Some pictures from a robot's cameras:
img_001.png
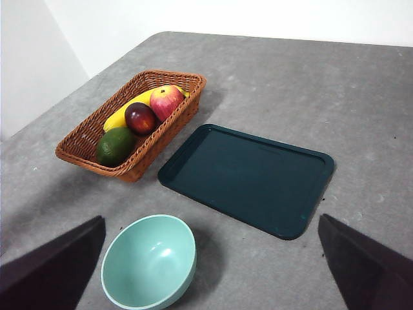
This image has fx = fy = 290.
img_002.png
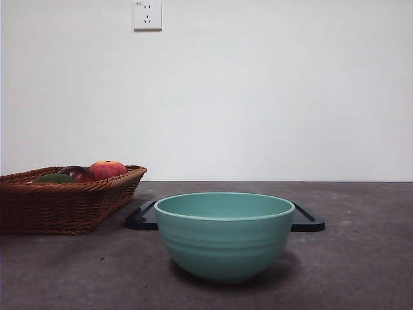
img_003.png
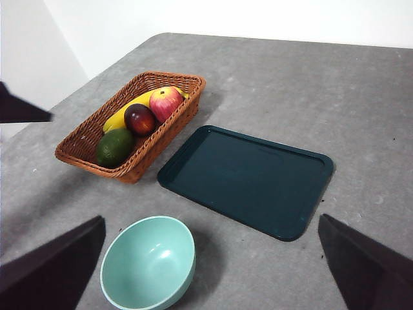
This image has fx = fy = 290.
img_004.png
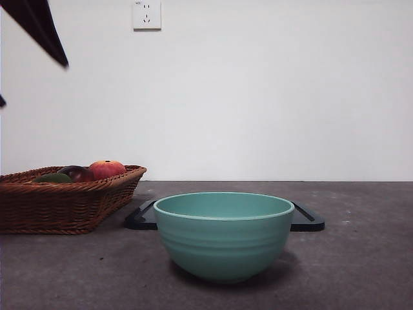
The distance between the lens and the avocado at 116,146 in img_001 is 21.1 inches.
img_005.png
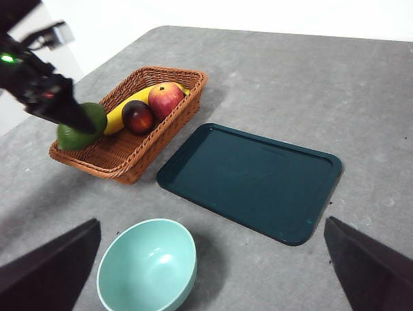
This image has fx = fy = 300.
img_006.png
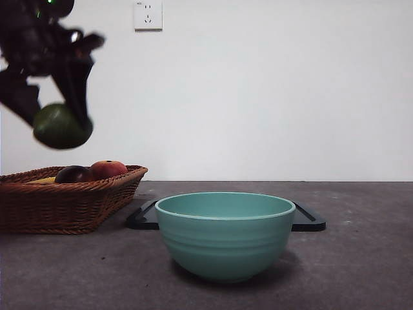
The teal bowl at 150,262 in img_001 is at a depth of 15.7 inches.
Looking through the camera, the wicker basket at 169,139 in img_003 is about 22.6 inches away.
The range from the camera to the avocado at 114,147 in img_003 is 21.0 inches.
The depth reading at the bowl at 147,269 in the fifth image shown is 15.8 inches.
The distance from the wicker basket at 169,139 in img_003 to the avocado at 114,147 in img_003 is 4.1 inches.
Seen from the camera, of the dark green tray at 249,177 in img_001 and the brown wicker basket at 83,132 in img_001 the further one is the brown wicker basket.
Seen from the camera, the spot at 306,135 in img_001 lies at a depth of 20.4 inches.
